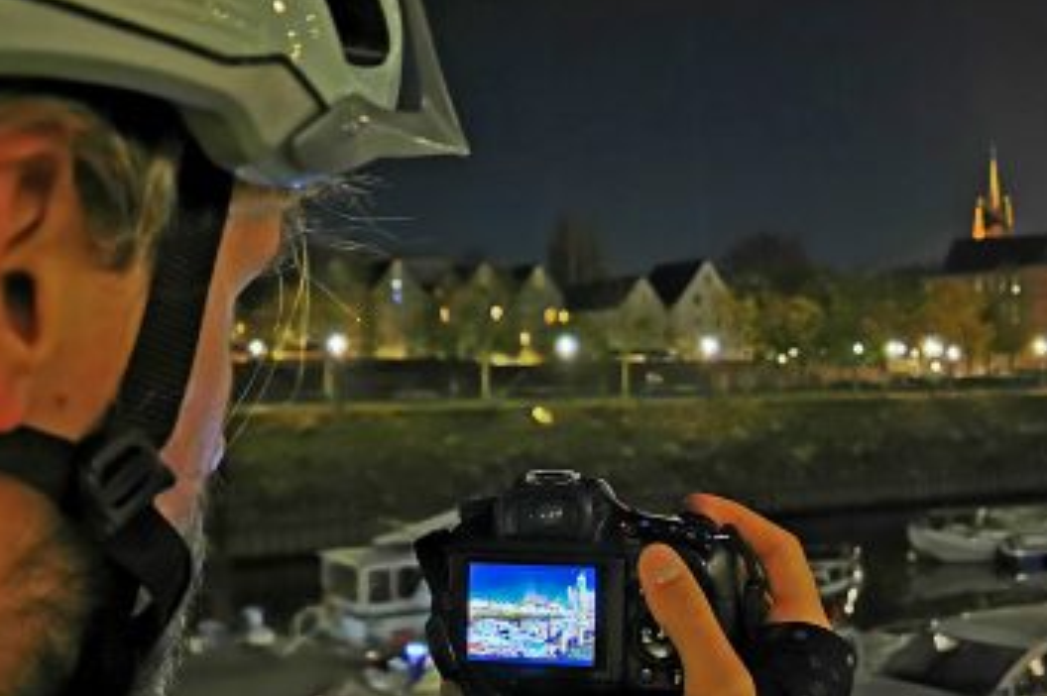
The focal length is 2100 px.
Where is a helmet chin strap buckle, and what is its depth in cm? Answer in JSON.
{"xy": [117, 480], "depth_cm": 68.4}
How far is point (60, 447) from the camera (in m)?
0.681
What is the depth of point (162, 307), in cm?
69.3
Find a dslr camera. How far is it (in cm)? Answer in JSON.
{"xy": [575, 590], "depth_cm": 80.9}
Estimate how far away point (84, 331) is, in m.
0.682
